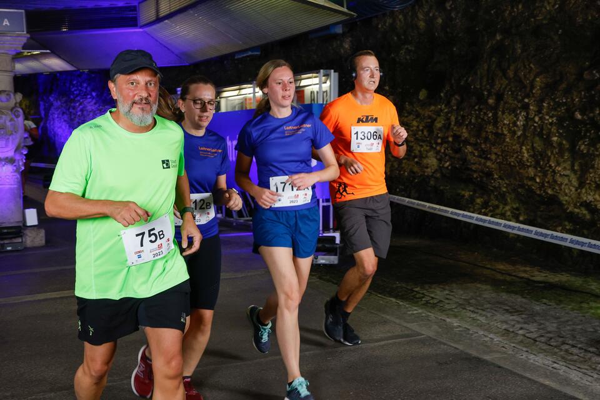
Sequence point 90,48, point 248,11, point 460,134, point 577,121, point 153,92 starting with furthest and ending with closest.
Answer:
1. point 90,48
2. point 248,11
3. point 460,134
4. point 577,121
5. point 153,92

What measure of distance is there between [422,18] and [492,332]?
5862 mm

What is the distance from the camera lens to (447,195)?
914 centimetres

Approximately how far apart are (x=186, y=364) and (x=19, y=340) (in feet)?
6.06

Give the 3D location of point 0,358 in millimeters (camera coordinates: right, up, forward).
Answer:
(-2025, -1073, 4387)

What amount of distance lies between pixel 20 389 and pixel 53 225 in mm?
7830

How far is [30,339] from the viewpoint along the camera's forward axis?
15.8 ft

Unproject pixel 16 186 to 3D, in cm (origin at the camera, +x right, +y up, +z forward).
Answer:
(-392, 19, 895)

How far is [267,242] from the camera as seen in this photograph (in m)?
3.70

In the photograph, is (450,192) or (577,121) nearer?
(577,121)

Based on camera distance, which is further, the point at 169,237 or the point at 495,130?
the point at 495,130

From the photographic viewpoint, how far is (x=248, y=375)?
4.01 meters

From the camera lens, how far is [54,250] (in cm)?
879

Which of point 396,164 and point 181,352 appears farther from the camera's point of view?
point 396,164

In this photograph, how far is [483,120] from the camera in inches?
332

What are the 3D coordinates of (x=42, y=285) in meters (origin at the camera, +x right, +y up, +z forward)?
(-2.67, -0.88, 6.70)

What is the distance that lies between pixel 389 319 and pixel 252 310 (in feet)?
4.42

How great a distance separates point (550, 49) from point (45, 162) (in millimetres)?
20102

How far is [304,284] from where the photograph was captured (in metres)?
3.91

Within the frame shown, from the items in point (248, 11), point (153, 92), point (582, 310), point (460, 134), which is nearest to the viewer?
point (153, 92)

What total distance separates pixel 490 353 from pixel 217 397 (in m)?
1.89

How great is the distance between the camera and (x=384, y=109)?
15.5 ft

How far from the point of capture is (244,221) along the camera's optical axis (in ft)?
35.7
